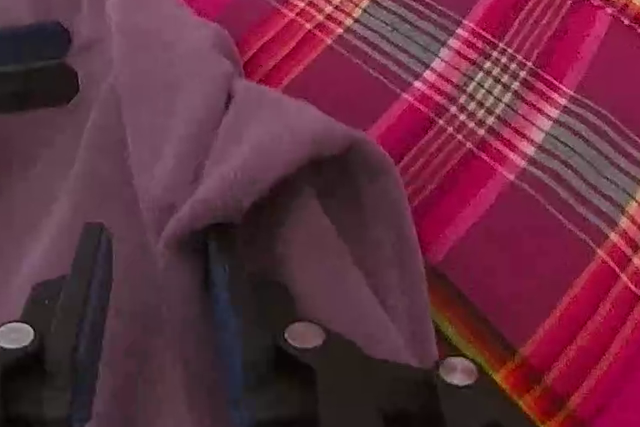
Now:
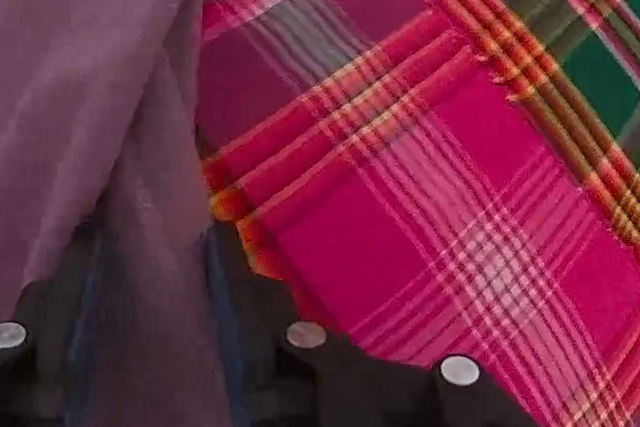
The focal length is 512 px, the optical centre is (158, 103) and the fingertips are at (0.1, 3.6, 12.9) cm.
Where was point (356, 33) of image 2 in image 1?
[637, 145]
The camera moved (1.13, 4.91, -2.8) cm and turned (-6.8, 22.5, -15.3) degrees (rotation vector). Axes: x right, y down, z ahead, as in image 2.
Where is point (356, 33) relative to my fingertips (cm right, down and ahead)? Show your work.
Match in image 1: (637, 145)
Lens distortion: too large to triangulate
Depth ≈ 16.3 cm
Right of the camera ≈ 6.7 cm
Down from the camera ≈ -2.4 cm
From the fingertips = (right, down, depth) − fingertips = (6.7, -2.4, 16.3) − (0.1, 3.6, 12.9) = (6.6, -6.0, 3.4) cm
Between the fingers? no
